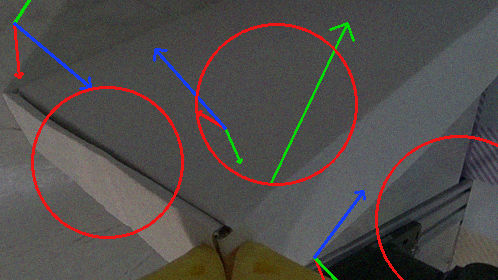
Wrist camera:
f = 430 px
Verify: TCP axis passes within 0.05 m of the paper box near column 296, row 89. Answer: yes
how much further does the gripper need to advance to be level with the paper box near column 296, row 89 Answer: roughly 0.050 m
